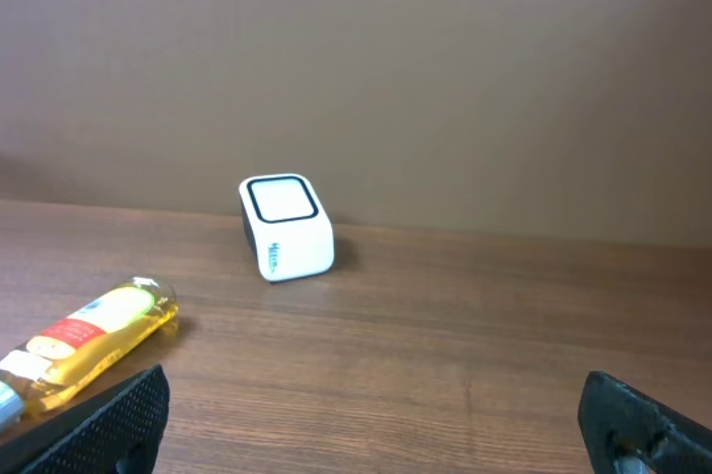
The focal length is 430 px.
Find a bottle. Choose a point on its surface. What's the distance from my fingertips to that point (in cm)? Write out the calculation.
Where the fingertips would meet: at (373, 392), depth ~ 9.5 cm
Bottle: at (54, 364), depth ~ 30.0 cm
Forward = object depth - fingertip depth = 30.0 - 9.5 = 20.5 cm
Right of the fingertips ~ -22.7 cm
Down from the fingertips ~ 5.6 cm
Straight-line distance = sqrt(forward**2 + right**2 + down**2) = sqrt(20.5**2 + (-22.7)**2 + 5.6**2) = 31.1 cm
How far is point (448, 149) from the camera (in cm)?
57.4
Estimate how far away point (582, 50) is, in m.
0.506
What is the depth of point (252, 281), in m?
0.482
